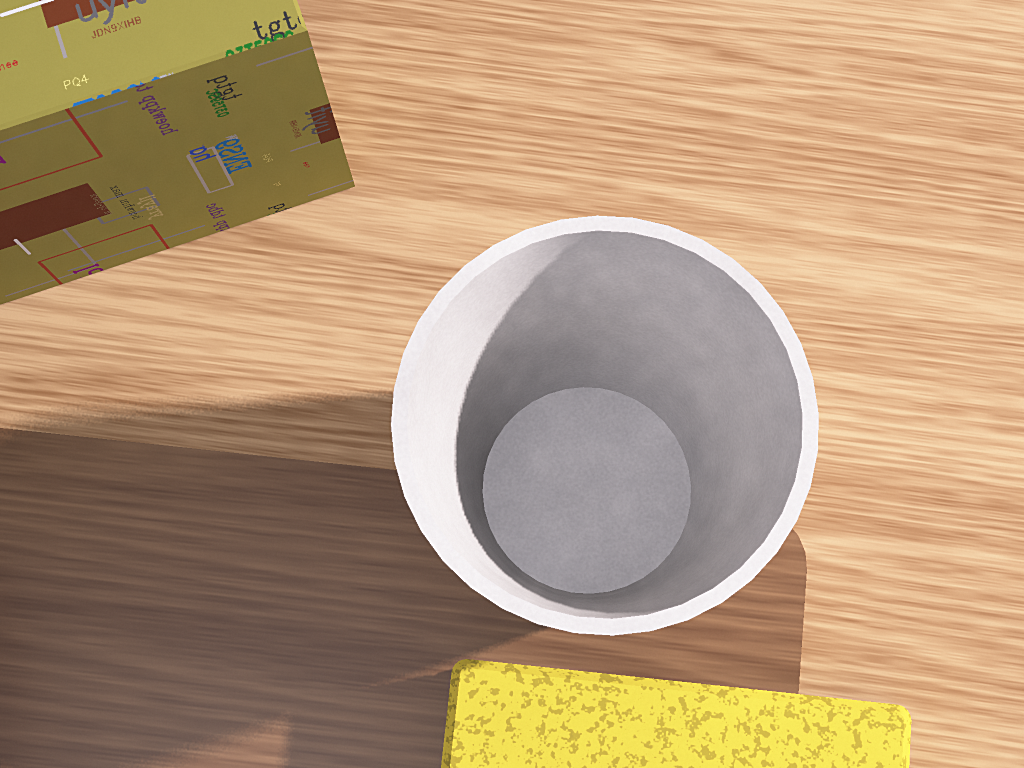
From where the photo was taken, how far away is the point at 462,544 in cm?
30.9

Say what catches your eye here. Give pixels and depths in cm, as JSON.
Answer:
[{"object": "cup", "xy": [605, 425], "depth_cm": 38.5}]

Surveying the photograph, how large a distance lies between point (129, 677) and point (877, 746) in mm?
174

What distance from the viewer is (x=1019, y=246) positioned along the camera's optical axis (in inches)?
15.69

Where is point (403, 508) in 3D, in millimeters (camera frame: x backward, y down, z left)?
(-385, 30, 26)

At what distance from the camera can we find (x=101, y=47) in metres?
0.311

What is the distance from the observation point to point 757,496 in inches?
12.55

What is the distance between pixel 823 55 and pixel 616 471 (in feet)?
0.404

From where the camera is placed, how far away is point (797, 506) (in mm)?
294

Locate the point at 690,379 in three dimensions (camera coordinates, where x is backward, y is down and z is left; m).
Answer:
(-0.354, -0.001, -0.040)

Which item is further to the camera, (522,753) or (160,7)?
(522,753)

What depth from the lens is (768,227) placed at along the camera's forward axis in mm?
400

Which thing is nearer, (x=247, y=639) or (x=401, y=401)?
(x=401, y=401)

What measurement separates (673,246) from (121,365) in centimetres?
15.7

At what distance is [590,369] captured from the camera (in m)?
0.375

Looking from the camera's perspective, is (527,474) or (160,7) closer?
(160,7)

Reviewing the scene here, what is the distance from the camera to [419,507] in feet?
0.964

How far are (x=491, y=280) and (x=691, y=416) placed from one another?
0.256 feet
